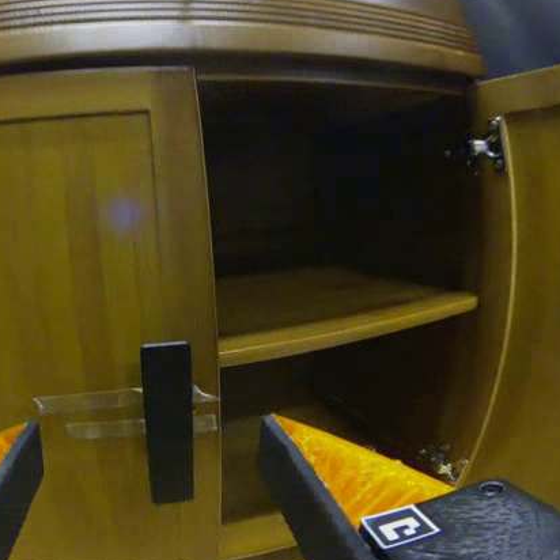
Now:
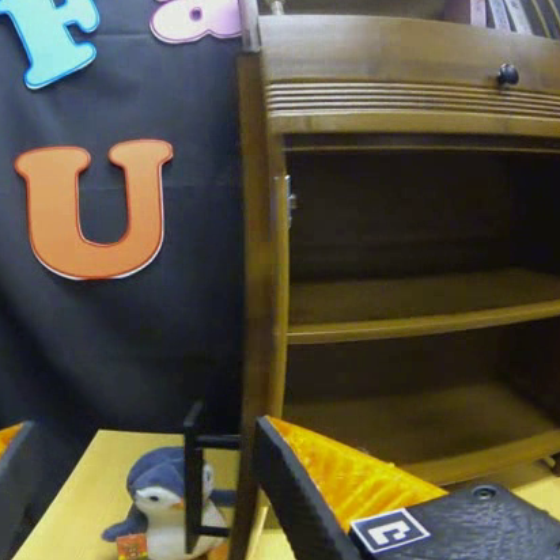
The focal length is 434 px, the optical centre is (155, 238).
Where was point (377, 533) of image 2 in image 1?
on the gripper
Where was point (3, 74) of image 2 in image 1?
out of view
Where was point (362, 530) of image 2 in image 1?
on the gripper
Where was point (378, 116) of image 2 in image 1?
out of view
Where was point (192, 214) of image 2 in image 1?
out of view
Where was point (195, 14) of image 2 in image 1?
out of view
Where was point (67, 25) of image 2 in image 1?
out of view
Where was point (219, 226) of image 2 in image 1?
out of view
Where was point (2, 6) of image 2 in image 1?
out of view
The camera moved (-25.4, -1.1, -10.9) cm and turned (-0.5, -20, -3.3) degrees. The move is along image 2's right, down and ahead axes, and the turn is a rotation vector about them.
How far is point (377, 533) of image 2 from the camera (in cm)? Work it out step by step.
Match in image 1: it moves with the camera, so can't triangulate
Estimated depth: about 6.2 cm
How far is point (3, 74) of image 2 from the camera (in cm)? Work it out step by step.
Match in image 1: out of view, so can't triangulate
Estimated depth: about 82.5 cm
